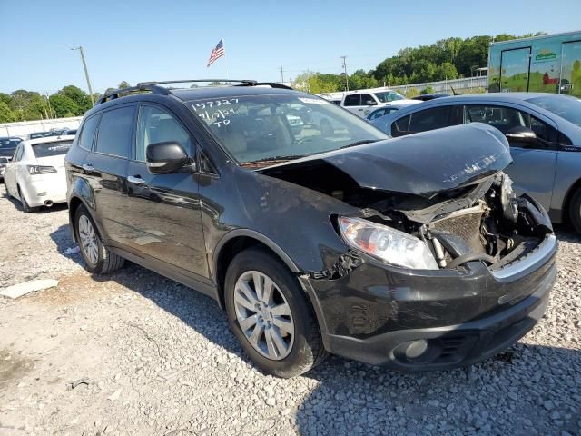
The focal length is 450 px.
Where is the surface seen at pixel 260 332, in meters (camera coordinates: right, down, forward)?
(-0.19, 0.73, 2.87)

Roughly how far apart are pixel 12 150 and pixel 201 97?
54.6 feet

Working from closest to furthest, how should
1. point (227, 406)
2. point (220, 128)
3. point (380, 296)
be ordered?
point (380, 296) < point (227, 406) < point (220, 128)

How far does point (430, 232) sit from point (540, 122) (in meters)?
3.32

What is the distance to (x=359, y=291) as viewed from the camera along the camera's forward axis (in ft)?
7.37

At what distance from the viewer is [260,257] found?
2.66m

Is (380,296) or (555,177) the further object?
(555,177)

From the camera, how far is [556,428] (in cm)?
222

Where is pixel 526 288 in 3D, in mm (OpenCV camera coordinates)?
(1279, 381, 2426)

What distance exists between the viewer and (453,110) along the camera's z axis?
5.75 m

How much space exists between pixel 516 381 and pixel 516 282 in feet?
2.18

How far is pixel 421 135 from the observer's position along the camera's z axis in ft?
9.40

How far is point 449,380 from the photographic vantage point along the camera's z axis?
2.68 meters

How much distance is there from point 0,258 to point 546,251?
22.6 ft

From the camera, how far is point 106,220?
4508 mm

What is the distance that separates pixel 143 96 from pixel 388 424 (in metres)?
3.19

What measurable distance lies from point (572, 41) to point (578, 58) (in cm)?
60

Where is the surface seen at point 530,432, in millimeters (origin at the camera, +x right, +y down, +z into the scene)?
(1183, 1058, 2209)

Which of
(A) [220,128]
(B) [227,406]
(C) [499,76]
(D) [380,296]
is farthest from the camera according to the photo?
(C) [499,76]

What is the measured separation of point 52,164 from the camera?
9.09 m

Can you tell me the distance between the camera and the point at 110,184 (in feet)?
13.9

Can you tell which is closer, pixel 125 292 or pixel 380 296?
pixel 380 296
